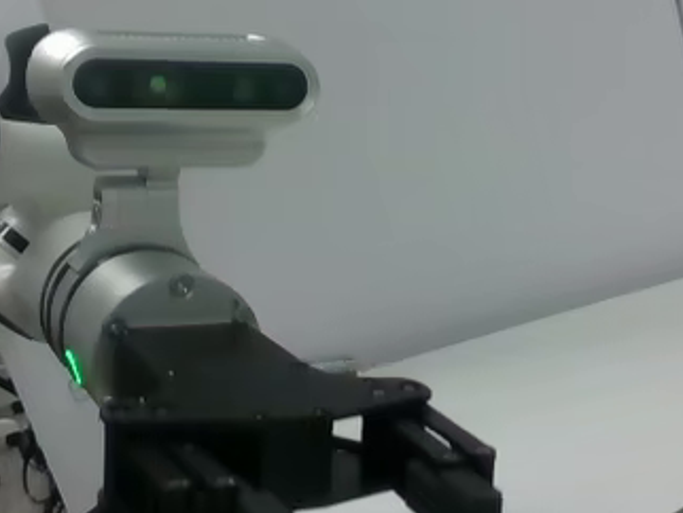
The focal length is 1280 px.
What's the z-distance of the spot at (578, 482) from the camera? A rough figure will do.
57 centimetres

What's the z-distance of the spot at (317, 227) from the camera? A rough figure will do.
85 centimetres

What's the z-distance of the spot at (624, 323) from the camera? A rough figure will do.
79 centimetres

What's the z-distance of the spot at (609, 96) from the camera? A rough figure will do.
86 centimetres

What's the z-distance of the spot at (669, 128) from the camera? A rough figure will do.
86 centimetres

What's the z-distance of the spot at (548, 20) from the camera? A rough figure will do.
84 centimetres

